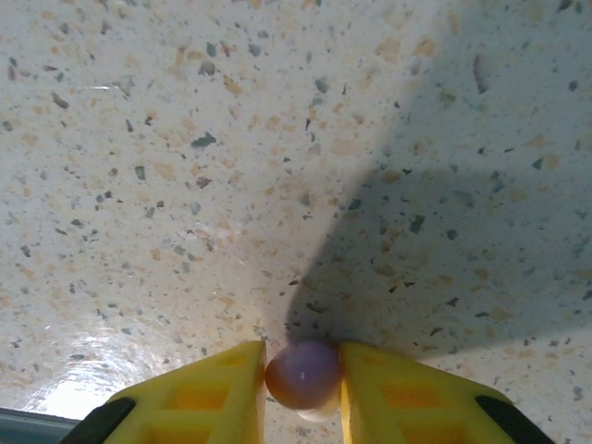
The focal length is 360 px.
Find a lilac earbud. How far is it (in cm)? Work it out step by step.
Position in the image: (302, 369)
Opposite edges: (298, 413), (307, 341)
Span in pixels = √((307 - 298)² + (413 - 341)²) = 73 px
Physical span ≈ 1.6 cm
Distance from the camera = focal length × physical span / span in pixels = 360 × 1.6 / 73 = 7.9 cm
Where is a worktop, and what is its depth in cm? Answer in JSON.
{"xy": [186, 139], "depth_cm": 7.7}
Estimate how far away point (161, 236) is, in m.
0.089
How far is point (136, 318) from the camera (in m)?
0.102
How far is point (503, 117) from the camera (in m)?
0.064
